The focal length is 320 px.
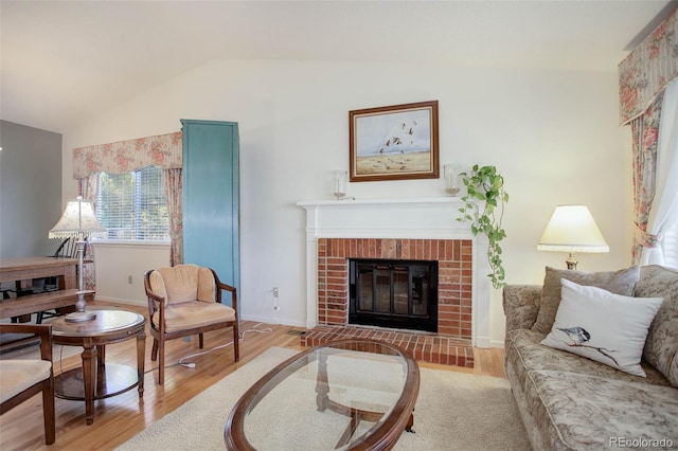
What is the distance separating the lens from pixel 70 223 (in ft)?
7.13

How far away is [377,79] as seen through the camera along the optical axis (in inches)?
130

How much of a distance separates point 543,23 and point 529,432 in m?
2.54

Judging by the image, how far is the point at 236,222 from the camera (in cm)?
345

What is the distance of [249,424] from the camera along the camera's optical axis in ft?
4.05

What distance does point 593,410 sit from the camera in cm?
116

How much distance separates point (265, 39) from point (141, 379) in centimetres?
305

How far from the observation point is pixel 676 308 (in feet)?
4.83

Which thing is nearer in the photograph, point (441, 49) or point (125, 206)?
point (441, 49)

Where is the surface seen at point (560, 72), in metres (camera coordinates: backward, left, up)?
(-2.79, -1.91, 1.32)

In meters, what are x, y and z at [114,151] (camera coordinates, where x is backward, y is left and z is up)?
(-4.50, 3.10, 1.02)

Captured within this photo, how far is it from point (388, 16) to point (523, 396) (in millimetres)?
2635

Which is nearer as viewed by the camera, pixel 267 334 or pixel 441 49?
pixel 441 49

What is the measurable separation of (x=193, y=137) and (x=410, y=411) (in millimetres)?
3169

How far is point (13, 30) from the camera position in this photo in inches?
117

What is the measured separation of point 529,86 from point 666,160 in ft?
3.97

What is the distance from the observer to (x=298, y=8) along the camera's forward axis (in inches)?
101

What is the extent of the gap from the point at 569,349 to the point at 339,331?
197 centimetres

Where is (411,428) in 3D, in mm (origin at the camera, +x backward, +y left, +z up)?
(-1742, -389, -1088)

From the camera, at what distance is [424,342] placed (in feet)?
9.30

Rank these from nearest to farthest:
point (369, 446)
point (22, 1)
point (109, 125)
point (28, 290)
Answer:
point (369, 446) < point (22, 1) < point (28, 290) < point (109, 125)

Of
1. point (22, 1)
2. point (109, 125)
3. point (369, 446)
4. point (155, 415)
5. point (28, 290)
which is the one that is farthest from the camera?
point (109, 125)

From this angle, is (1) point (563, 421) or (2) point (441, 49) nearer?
(1) point (563, 421)
